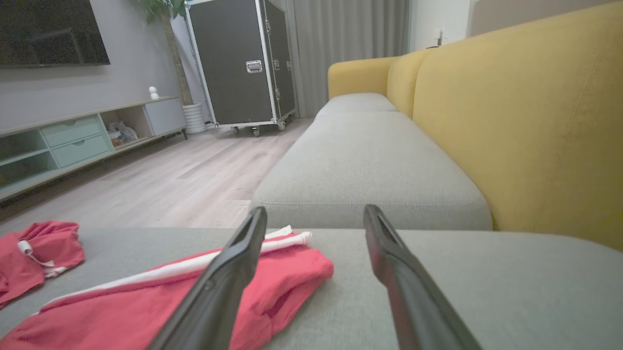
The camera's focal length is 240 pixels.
**So how far away from us is the low cabinet at x=73, y=141 in this picture, in meters? Tell me briefly.**
Around 1.67m.

**Checking: how far is the spot at x=142, y=95 from my camera right now, in meters? Answer in a sentence.**
The camera is 2.59m from the spot at x=142, y=95.

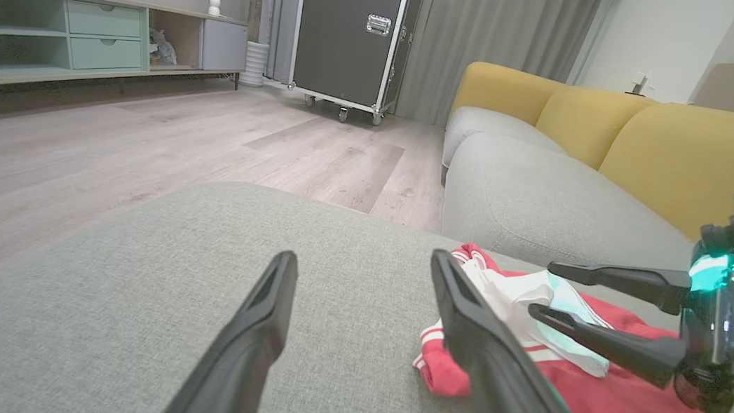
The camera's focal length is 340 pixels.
**So how far away from us is the garment at x=586, y=401 in this picture, in meters? Tell me briefly.**
Around 0.21m.

**Checking: how far is the black wheeled case at x=347, y=30 from my camera right now, in meters? Answer in a sentence.**
The camera is 2.42m from the black wheeled case at x=347, y=30.

